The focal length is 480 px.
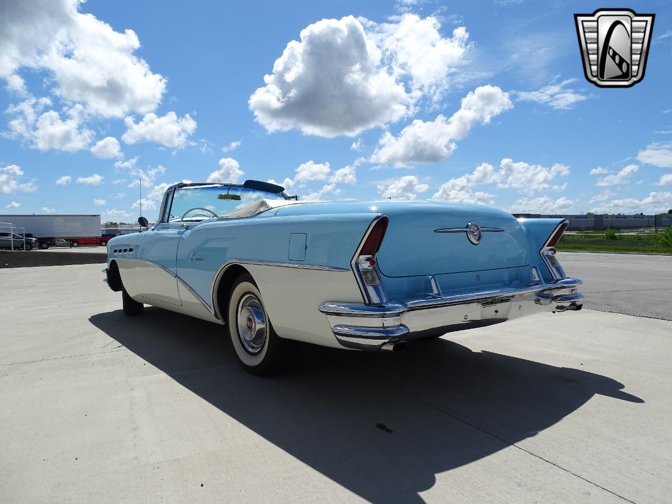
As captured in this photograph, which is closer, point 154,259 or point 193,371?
point 193,371

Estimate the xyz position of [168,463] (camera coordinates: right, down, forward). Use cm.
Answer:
(-81, 102, 229)

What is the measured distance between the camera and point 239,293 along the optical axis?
3.54 metres

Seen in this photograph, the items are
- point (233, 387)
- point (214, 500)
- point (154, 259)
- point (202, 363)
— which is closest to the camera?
point (214, 500)

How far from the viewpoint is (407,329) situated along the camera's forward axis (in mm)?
2514

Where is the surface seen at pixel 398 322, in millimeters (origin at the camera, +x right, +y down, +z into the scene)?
(329, 367, 2494)

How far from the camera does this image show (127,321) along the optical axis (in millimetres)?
5773

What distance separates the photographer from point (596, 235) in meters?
48.4

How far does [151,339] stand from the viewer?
4754 mm

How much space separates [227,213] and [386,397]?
202cm

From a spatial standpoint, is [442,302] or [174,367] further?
[174,367]

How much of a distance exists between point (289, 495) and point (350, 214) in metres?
1.43

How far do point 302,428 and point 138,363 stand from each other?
76.6 inches

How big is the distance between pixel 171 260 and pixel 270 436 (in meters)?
2.36

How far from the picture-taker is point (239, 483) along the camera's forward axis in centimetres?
209

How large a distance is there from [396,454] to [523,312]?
1.48 m

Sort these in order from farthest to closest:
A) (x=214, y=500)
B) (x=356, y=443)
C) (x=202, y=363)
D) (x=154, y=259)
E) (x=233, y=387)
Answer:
(x=154, y=259)
(x=202, y=363)
(x=233, y=387)
(x=356, y=443)
(x=214, y=500)

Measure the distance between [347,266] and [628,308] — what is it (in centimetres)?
521

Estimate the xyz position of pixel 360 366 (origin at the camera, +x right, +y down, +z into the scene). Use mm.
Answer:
(198, 904, 3768)

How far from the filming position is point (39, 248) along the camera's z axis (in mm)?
36875

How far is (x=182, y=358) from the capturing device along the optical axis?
404cm

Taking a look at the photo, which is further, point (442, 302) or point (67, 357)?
point (67, 357)

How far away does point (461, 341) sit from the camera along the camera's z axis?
15.0 ft
